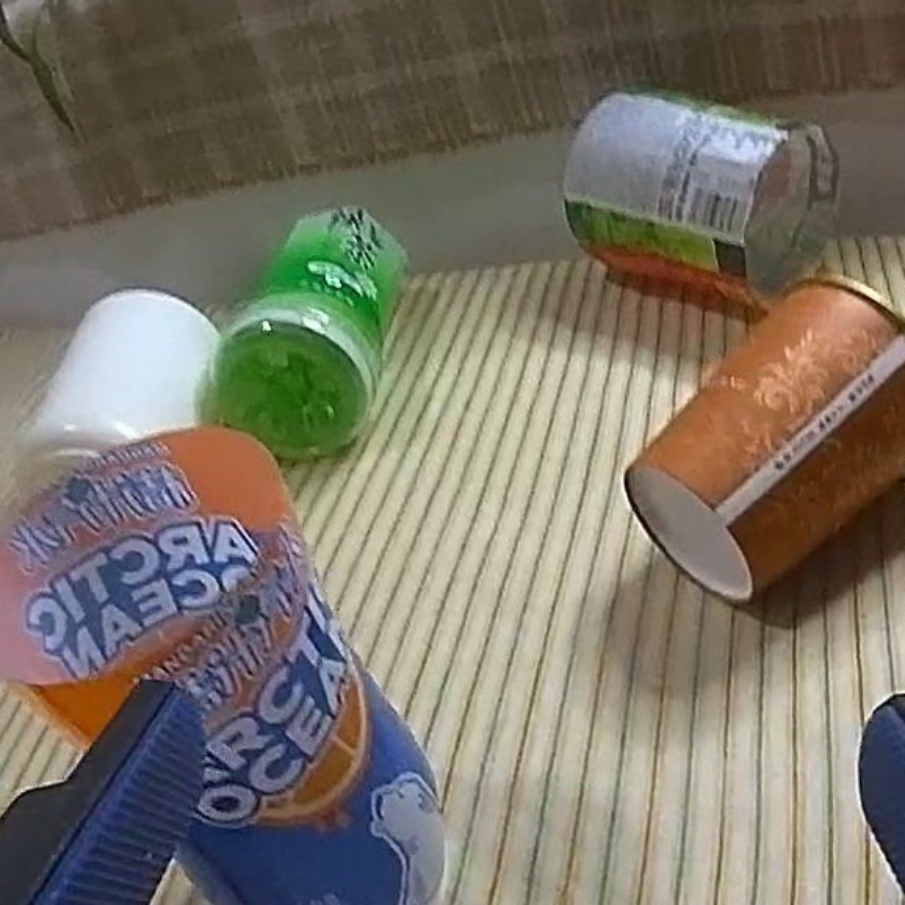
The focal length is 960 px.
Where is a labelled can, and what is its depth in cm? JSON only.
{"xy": [711, 204], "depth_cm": 36.9}
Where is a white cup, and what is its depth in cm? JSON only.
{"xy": [127, 381], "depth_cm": 34.0}
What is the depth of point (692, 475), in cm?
26.0
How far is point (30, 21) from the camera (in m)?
0.44
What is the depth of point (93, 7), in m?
0.44
